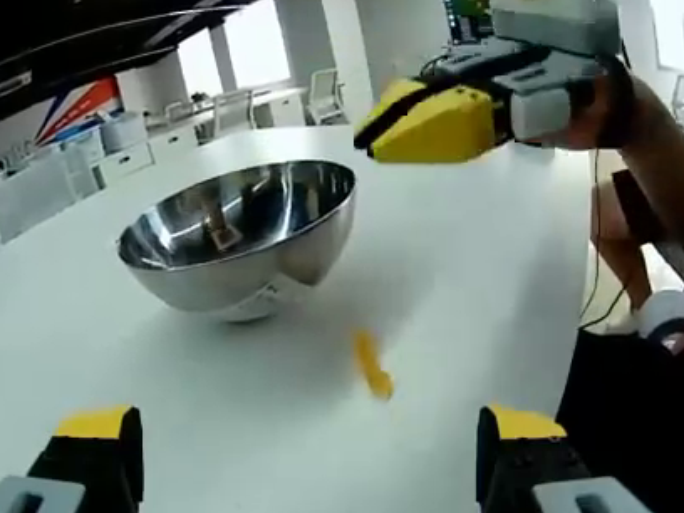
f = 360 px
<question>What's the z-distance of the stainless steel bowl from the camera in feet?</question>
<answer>0.7 feet</answer>
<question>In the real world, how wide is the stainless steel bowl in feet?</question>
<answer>0.5 feet</answer>
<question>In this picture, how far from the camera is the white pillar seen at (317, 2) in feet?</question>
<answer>11.7 feet</answer>
